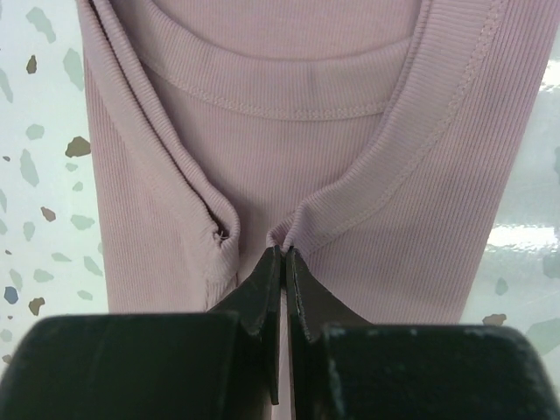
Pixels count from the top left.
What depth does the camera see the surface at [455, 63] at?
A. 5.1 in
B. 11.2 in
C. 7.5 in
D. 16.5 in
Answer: A. 5.1 in
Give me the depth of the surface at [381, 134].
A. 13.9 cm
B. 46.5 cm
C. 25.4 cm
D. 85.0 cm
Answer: A. 13.9 cm
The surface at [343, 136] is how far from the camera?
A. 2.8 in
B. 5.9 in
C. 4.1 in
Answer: B. 5.9 in
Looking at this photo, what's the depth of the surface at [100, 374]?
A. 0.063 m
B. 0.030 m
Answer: B. 0.030 m
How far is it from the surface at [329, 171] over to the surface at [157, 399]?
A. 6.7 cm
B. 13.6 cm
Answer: B. 13.6 cm
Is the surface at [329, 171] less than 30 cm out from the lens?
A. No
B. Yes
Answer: B. Yes
